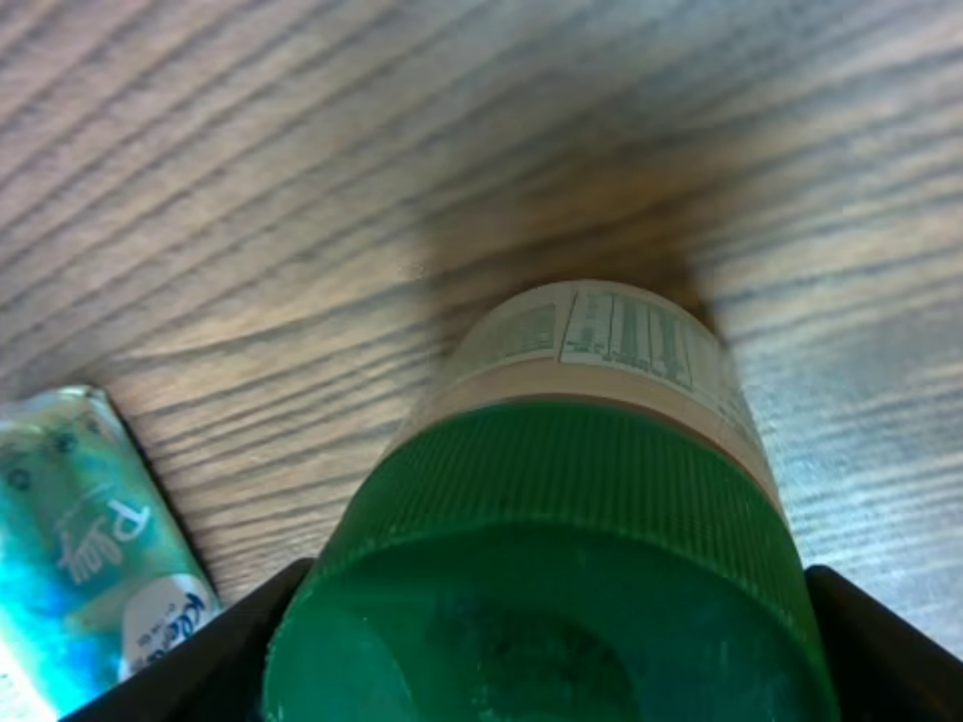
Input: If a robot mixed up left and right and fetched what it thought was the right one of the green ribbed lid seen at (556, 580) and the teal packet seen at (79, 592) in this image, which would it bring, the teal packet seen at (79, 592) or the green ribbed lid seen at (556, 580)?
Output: The teal packet.
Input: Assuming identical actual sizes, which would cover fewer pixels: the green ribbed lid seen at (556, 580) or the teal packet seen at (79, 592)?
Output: The teal packet.
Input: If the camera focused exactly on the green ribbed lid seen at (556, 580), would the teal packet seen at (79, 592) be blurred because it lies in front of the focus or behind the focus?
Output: Behind the focus.
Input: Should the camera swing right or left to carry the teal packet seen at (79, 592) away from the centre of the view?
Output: Right.
